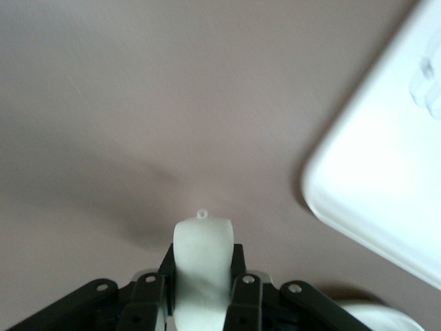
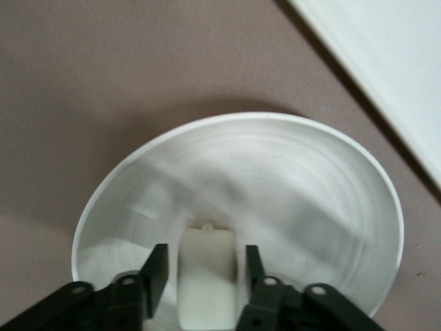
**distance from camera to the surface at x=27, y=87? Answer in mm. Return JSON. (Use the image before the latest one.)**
{"estimate_mm": 175}

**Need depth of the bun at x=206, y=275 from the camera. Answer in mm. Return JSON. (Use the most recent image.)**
{"estimate_mm": 148}

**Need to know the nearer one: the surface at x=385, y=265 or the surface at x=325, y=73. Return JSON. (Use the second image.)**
{"estimate": "surface at x=325, y=73"}

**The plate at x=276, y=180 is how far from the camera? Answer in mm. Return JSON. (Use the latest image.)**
{"estimate_mm": 162}

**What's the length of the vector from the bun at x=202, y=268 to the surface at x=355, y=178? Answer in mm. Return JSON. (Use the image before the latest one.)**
{"estimate_mm": 158}

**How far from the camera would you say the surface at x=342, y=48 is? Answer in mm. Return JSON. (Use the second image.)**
{"estimate_mm": 139}

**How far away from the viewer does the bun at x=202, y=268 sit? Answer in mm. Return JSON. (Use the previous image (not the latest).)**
{"estimate_mm": 129}

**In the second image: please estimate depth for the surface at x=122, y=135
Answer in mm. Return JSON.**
{"estimate_mm": 148}

